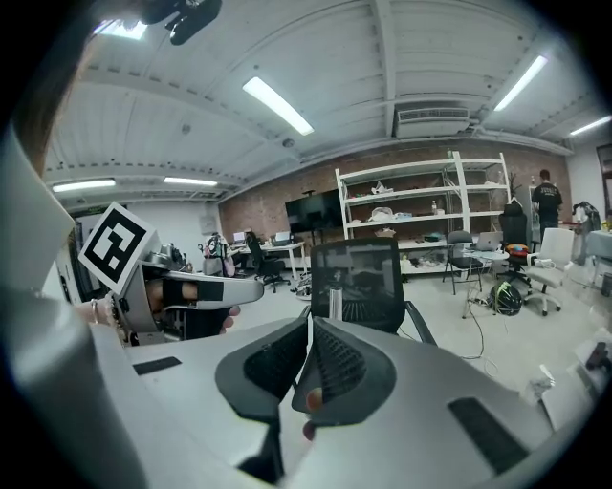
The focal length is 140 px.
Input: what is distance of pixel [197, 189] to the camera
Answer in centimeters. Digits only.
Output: 377.6
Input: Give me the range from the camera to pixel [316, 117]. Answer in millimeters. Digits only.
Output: 2053
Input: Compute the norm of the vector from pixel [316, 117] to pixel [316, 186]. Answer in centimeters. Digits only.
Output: 154.3
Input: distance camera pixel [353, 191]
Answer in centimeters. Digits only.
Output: 301.5
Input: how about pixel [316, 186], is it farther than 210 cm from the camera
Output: yes
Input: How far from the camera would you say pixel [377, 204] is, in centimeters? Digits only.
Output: 283.4
